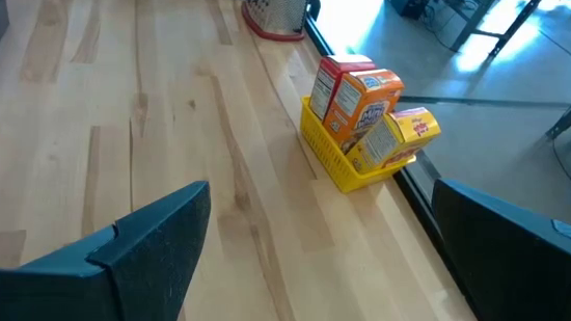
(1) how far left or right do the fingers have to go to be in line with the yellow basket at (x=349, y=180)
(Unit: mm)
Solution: 56 mm to the right
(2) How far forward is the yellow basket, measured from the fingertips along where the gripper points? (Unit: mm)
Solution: 296 mm
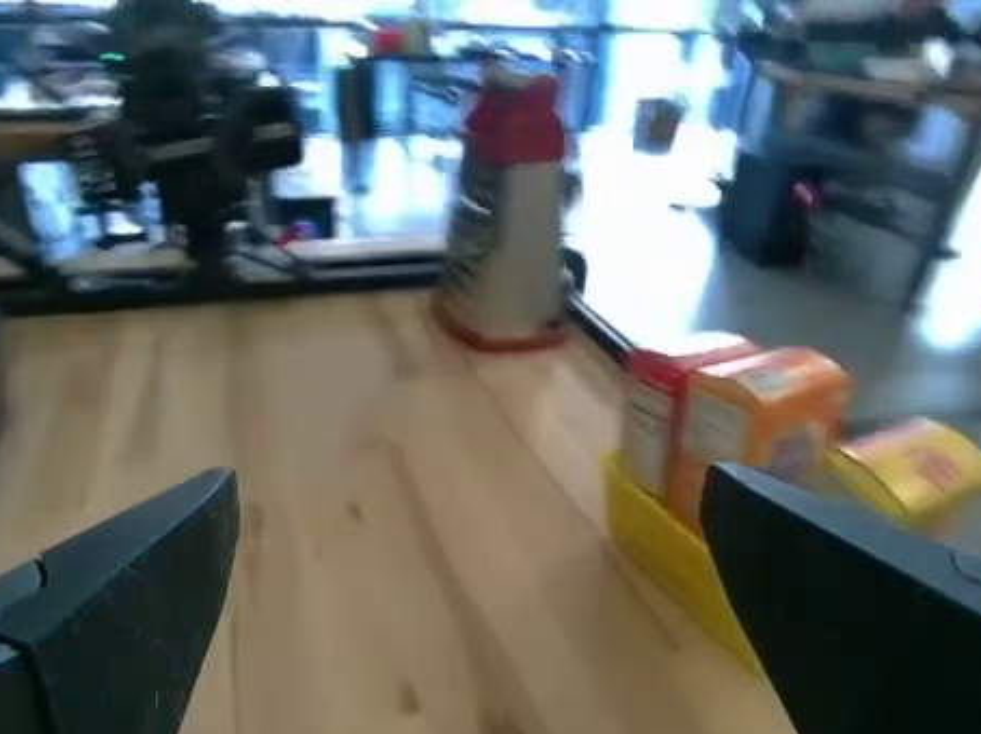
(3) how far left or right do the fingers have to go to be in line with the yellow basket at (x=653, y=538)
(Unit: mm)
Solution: 122 mm to the right
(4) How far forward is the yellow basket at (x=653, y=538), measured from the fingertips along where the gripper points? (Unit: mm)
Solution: 250 mm
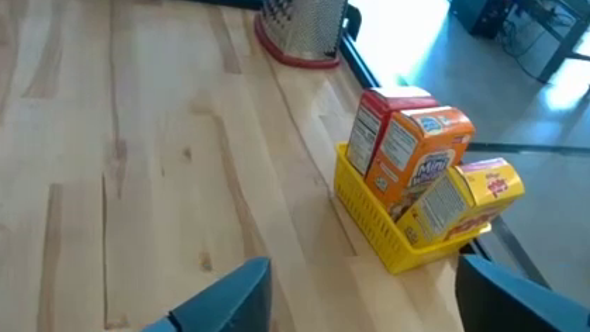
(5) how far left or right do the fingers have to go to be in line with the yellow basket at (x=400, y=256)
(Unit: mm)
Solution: 56 mm to the right
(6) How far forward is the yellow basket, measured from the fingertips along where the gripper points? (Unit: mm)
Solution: 296 mm
